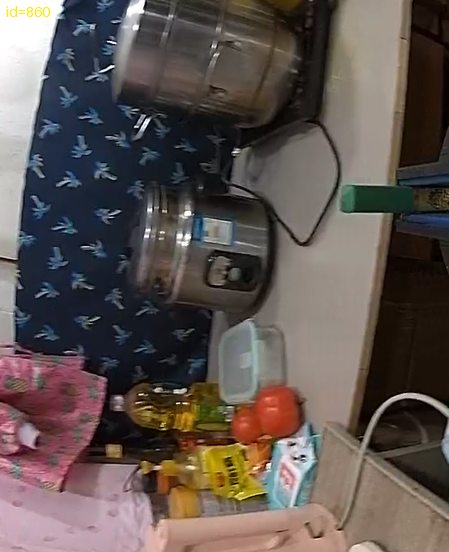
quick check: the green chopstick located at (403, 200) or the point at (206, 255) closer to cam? The green chopstick located at (403, 200) is the nearer one.
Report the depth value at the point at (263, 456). I'd say 74.4cm.
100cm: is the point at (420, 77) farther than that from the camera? Nope
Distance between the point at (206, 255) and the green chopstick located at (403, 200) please They're about 72.1cm apart.
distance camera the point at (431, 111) Somewhere near 69.5cm.
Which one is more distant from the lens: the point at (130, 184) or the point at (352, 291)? the point at (130, 184)
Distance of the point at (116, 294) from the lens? Its depth is about 108.6cm.
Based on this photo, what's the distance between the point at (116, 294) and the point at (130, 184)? Straight line: 26.8cm.
